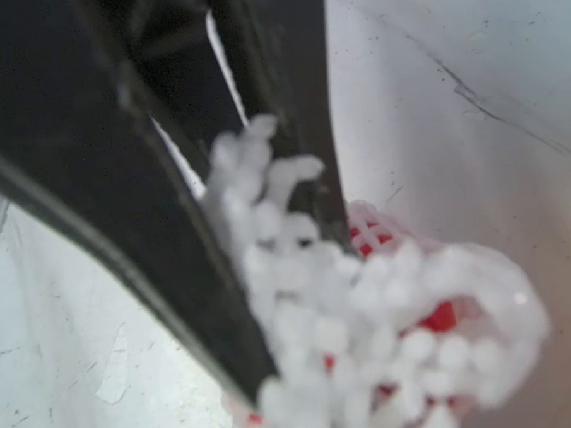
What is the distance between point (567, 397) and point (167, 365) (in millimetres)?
160

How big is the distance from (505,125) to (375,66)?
0.081 m

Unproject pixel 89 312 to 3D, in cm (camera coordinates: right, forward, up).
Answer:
(-9.3, 22.1, -4.3)

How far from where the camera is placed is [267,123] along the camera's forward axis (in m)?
0.061

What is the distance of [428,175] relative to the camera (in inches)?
7.96

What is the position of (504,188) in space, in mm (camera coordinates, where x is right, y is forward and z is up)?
(103, 189, 12)

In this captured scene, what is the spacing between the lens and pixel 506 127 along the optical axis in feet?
0.662

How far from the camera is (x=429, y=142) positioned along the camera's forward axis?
8.28 inches

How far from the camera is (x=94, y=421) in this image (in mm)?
196

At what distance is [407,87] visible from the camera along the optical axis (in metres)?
0.229

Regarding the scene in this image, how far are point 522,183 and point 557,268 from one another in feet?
0.130

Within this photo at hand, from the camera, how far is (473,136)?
0.671 ft

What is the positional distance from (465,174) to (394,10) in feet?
0.398

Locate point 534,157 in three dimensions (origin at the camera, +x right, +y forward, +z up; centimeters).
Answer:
(12.0, 19.1, 2.5)

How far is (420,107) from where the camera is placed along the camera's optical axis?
0.220m

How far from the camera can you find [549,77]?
0.207 metres
